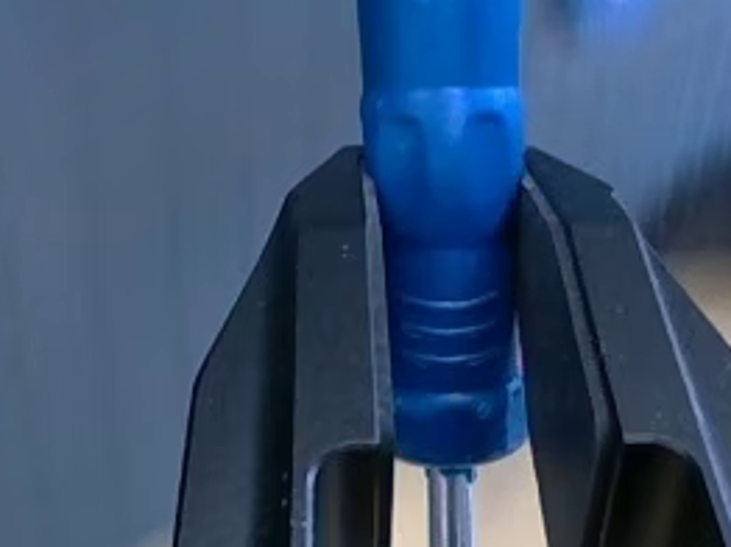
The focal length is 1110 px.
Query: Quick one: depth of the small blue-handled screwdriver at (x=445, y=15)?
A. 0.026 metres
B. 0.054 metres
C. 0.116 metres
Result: C
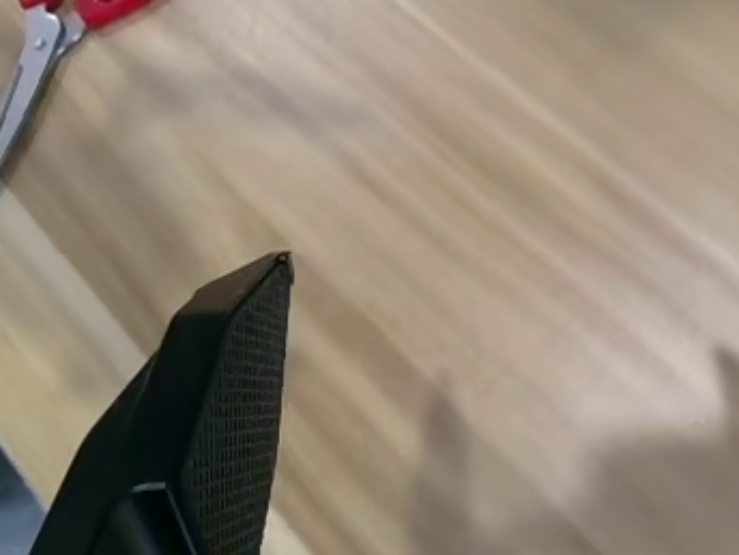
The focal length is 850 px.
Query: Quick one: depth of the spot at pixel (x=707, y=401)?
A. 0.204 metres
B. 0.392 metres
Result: A
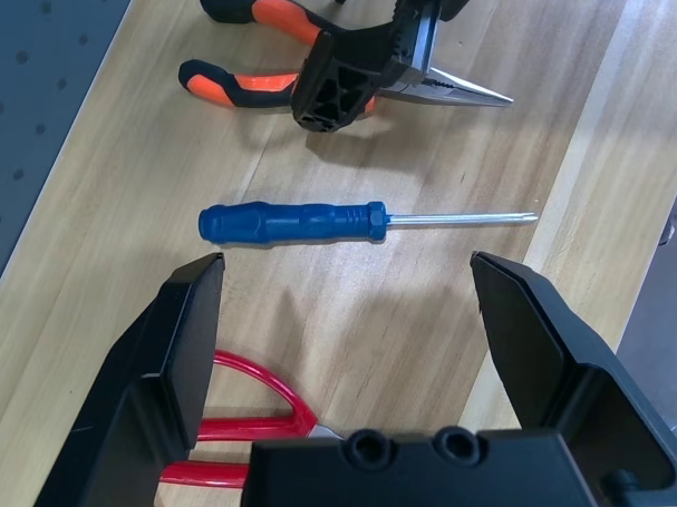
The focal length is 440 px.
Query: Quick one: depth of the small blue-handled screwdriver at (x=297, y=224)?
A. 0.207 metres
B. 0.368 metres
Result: A
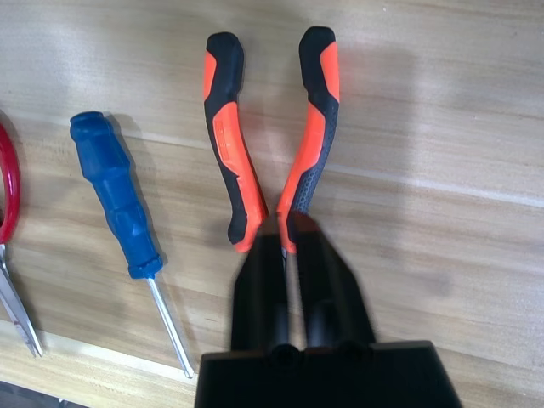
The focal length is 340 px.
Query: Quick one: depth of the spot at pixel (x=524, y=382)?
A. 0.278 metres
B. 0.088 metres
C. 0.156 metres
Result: C
